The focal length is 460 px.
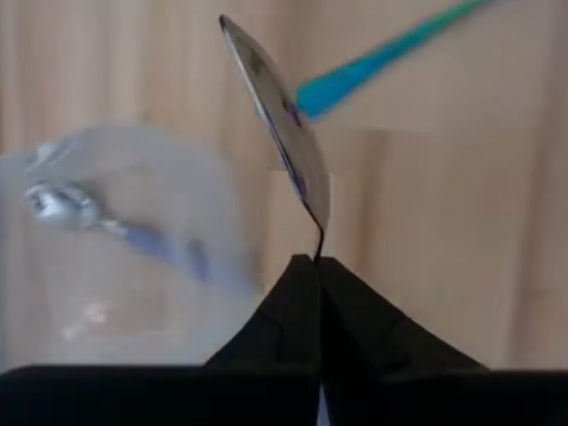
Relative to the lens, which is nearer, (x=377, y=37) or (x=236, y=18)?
(x=377, y=37)

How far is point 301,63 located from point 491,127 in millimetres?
100

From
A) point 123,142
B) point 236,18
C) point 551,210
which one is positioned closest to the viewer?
point 551,210

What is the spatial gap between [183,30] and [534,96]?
0.622 feet

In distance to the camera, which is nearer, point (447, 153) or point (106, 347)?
point (447, 153)

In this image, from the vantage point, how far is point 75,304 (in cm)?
32.3

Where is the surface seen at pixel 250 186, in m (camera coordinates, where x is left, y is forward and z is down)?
(0.019, 0.262, -0.015)

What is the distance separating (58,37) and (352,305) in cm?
30.1

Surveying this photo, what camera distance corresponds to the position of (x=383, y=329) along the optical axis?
0.070 m

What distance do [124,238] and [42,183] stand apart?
78mm

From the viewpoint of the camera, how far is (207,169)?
0.887 ft

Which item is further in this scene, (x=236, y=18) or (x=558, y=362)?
(x=236, y=18)

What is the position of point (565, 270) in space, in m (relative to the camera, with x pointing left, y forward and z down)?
(-0.131, 0.211, 0.027)

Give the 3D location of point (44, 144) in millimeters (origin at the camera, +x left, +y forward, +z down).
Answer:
(168, 314, -48)

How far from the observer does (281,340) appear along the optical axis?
0.216 ft

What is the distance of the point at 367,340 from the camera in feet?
0.220

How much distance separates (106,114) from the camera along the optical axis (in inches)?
11.46

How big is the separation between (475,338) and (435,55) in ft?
0.463

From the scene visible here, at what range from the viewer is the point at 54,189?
314 mm

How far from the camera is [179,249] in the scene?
284mm

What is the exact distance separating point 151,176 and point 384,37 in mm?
159

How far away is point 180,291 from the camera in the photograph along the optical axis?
28.7 cm

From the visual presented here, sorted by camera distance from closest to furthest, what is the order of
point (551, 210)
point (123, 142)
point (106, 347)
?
point (551, 210) < point (123, 142) < point (106, 347)
